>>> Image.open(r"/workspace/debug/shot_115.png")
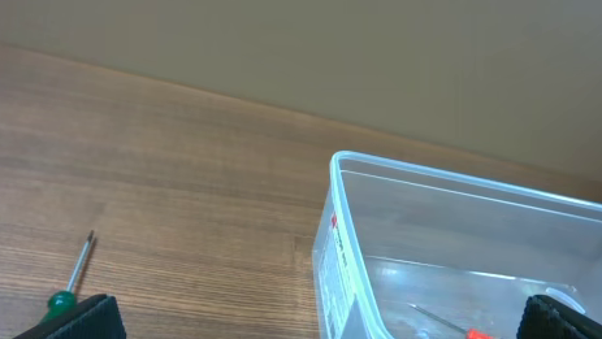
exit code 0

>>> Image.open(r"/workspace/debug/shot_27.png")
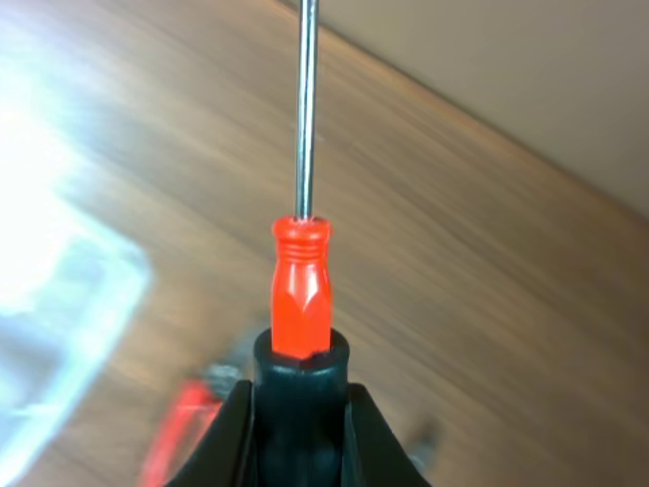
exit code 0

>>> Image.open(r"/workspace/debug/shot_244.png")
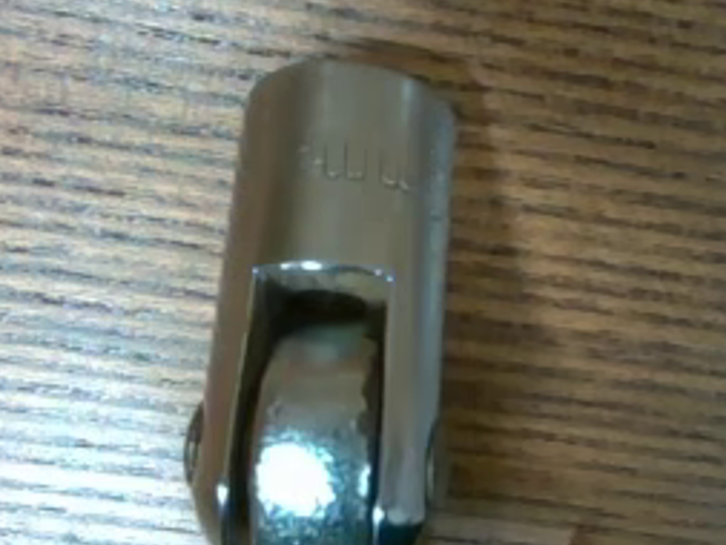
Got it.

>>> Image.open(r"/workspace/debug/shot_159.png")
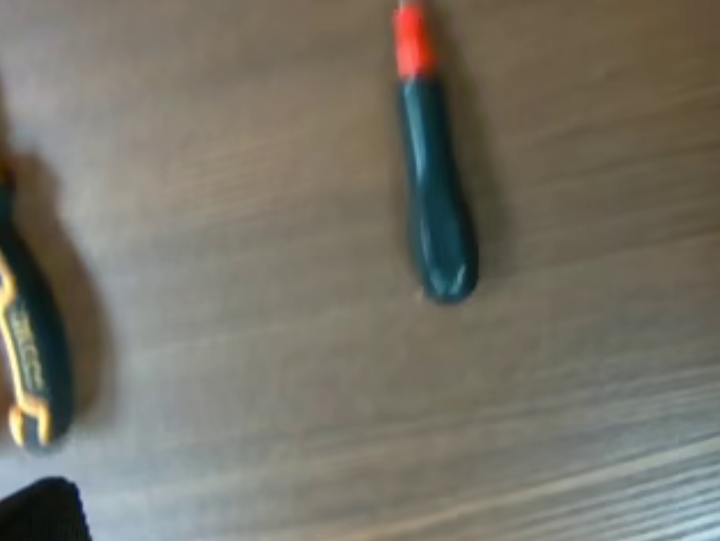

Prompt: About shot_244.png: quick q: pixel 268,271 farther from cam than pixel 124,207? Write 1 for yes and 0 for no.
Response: 0

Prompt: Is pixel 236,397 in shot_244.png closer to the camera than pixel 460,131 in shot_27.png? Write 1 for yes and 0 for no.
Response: 1

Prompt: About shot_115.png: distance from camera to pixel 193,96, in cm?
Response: about 57.1 centimetres

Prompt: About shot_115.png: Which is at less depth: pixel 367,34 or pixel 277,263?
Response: pixel 277,263

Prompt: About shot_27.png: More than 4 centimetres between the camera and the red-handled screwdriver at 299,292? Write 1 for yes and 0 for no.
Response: 1

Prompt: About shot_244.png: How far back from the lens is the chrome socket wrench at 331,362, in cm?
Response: about 6.3 centimetres

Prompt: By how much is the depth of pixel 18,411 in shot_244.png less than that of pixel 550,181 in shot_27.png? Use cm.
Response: 37.7 centimetres

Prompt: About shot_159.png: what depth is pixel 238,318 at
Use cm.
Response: about 27.5 centimetres

